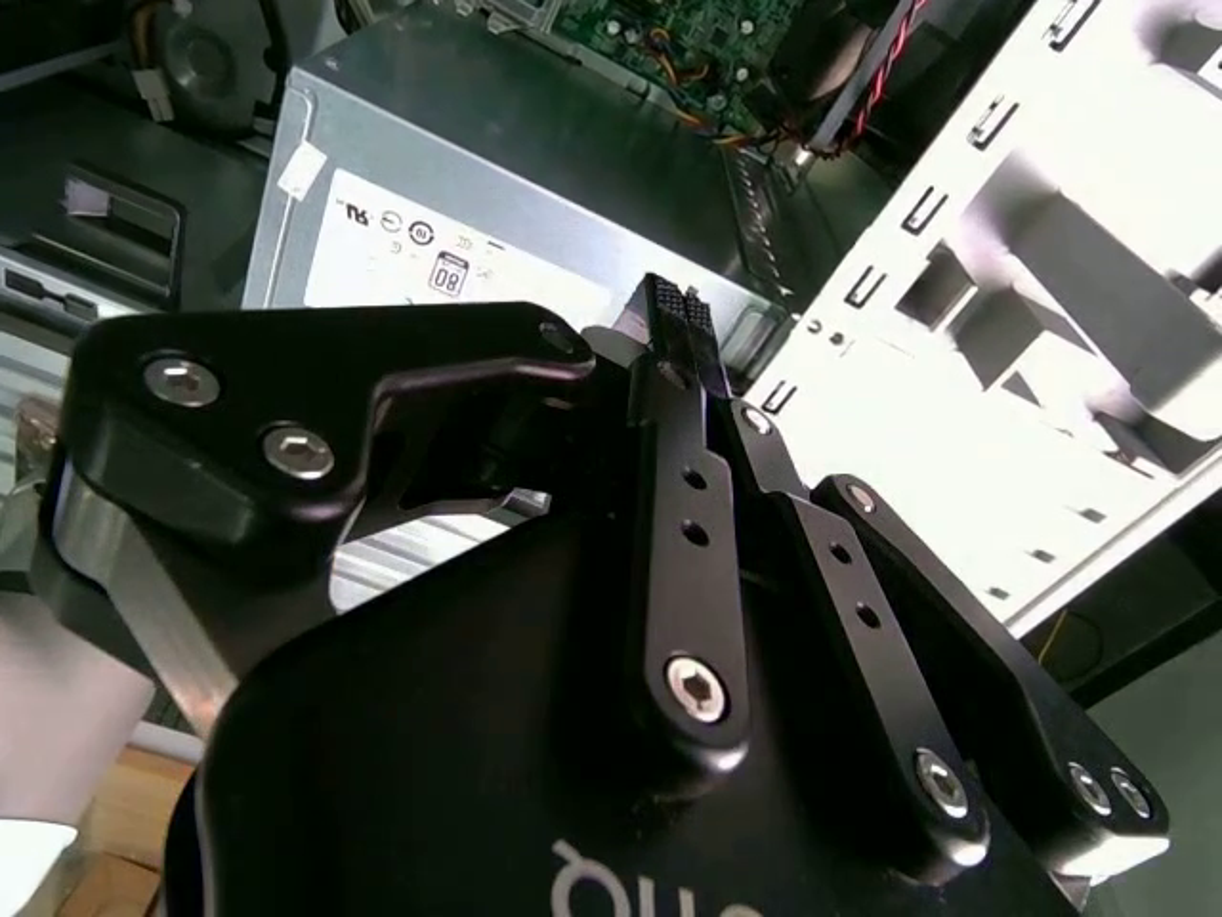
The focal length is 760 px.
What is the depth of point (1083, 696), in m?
1.854
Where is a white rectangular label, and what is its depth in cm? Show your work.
Position in the image: (388, 249)
Opposite edges: (320, 236), (610, 305)
Size in the image = √((610 − 320)² + (305 − 236)²) = 298 px
Physical size ≈ 8.0 cm
Depth = focal length × physical size / size in the image = 760 × 8.0 / 298 = 20.4 cm
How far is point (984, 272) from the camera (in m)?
0.359
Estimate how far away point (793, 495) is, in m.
0.120
